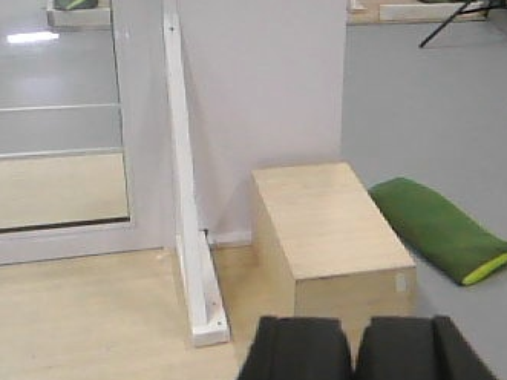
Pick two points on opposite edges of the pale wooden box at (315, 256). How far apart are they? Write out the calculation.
True size ≈ 28.6 cm
Endpoints: (266, 273), (390, 231)
Size in pixels = √((390 − 266)² + (273 − 231)²) = 131 px
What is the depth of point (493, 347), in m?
1.607
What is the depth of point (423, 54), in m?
3.643
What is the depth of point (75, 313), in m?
1.596
